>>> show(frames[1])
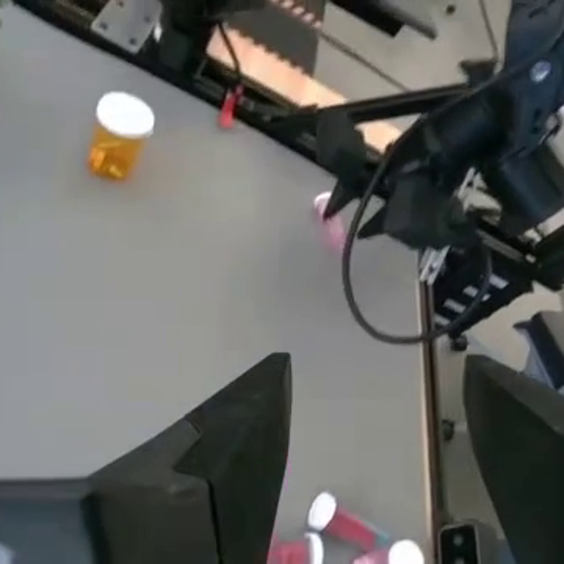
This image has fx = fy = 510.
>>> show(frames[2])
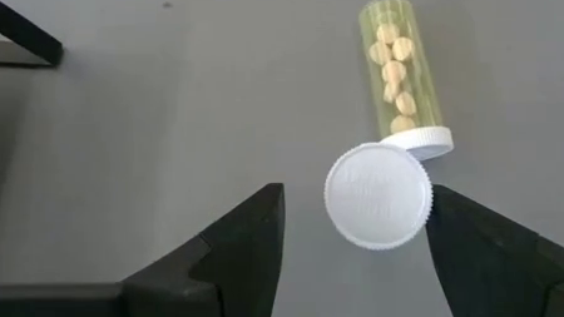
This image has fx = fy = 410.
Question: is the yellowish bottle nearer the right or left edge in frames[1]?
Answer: left

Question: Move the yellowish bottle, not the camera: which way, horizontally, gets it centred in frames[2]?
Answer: left

